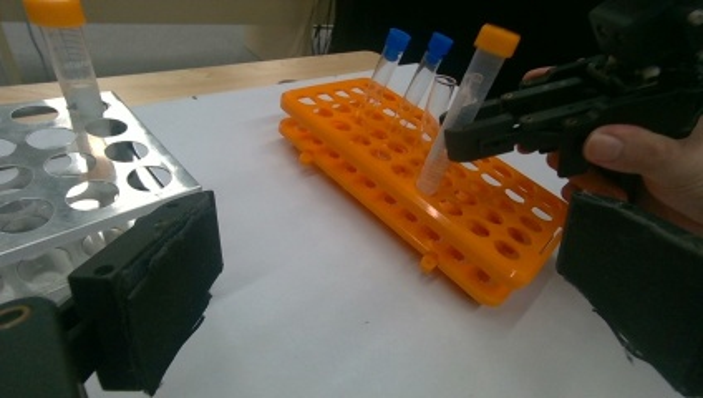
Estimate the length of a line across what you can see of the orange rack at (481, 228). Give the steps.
True span ≈ 24.0 cm
Opposite edges: (281, 96), (541, 266)
Span in pixels = √((541 - 281)² + (266 - 96)²) = 311 px
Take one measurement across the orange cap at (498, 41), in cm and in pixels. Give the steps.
True span ≈ 2.0 cm
Opposite edges: (480, 34), (515, 48)
Span in pixels = √((515 - 480)² + (48 - 34)²) = 38 px
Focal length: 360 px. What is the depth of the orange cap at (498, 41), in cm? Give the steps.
Depth = focal length · true span / span in pixels = 360 · 2.0 / 38 = 18.9 cm
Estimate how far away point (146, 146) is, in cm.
18.3
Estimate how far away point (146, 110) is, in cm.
33.1
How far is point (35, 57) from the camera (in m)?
1.268
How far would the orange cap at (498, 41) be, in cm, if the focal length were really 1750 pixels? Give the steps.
Depth = focal length · true span / span in pixels = 1750 · 2.0 / 38 = 92.1 cm
